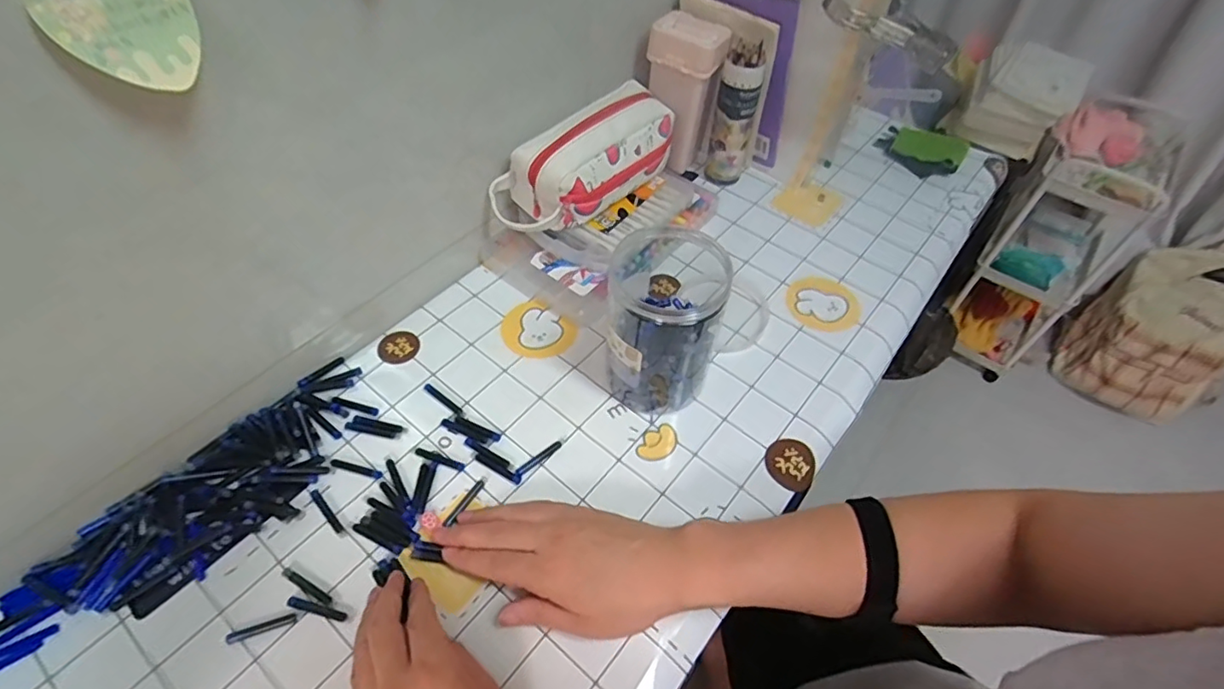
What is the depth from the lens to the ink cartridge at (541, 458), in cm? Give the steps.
Edge pixels: (516, 474), (563, 442)
Actual span across the line of sight ≈ 5.0 cm
Apparent span = sqrt((563 - 516)^2 + (474 - 442)^2) = 57 px
Focal length ≈ 580 px
Depth = focal length * actual span / apparent span = 580 * 5.0 / 57 = 50.9 cm
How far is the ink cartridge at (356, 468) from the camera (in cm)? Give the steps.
Edge pixels: (330, 461), (383, 476)
Actual span across the line of sight ≈ 4.8 cm
Apparent span = sqrt((383 - 330)^2 + (476 - 461)^2) = 55 px
Depth = focal length * actual span / apparent span = 580 * 4.8 / 55 = 50.6 cm
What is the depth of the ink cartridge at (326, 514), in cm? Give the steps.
Edge pixels: (311, 489), (342, 535)
Actual span across the line of sight ≈ 4.6 cm
Apparent span = sqrt((342 - 311)^2 + (535 - 489)^2) = 55 px
Depth = focal length * actual span / apparent span = 580 * 4.6 / 55 = 48.5 cm
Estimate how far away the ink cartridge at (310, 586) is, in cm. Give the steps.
Edge pixels: (282, 570), (331, 603)
Actual span across the line of sight ≈ 4.5 cm
Apparent span = sqrt((331 - 282)^2 + (603 - 570)^2) = 59 px
Depth = focal length * actual span / apparent span = 580 * 4.5 / 59 = 44.2 cm
